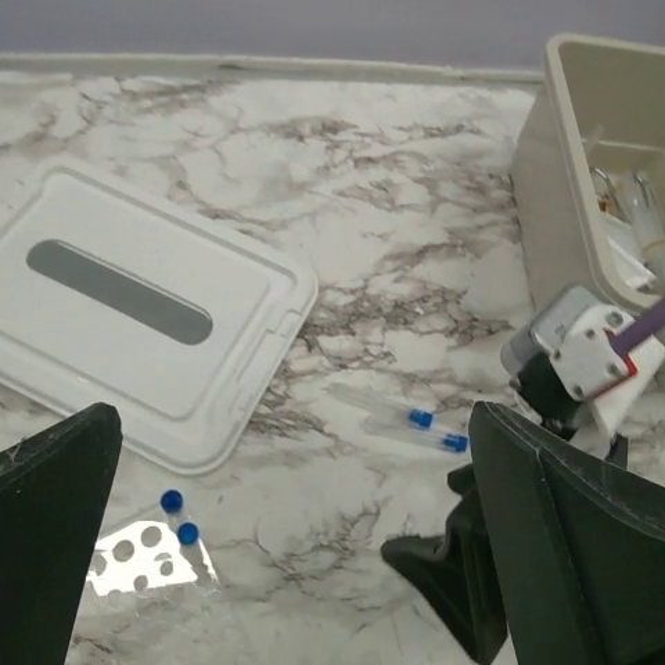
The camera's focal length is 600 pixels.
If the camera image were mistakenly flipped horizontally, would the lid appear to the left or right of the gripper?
right
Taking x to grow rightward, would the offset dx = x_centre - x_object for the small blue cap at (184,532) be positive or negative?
positive
